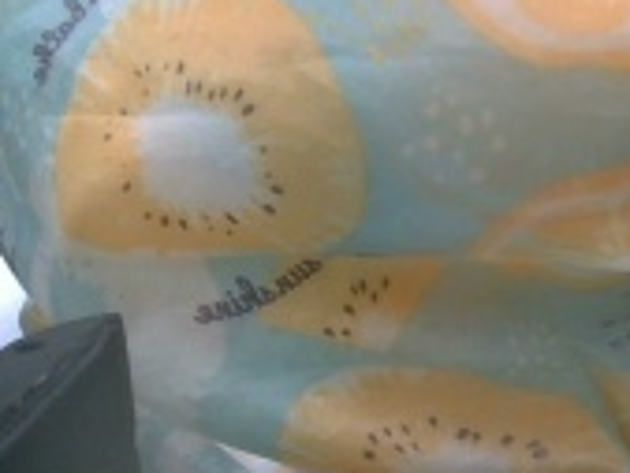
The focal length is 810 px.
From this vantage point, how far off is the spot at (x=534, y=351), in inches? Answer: 3.2 inches from the camera.
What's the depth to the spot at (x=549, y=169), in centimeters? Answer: 7.5 centimeters.
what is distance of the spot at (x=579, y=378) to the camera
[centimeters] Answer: It's about 8.4 centimeters away.
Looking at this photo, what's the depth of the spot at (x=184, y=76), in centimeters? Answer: Roughly 8.6 centimeters.
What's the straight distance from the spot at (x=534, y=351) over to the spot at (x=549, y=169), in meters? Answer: About 0.020 meters.
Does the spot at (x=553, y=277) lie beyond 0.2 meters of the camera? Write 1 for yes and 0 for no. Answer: 0
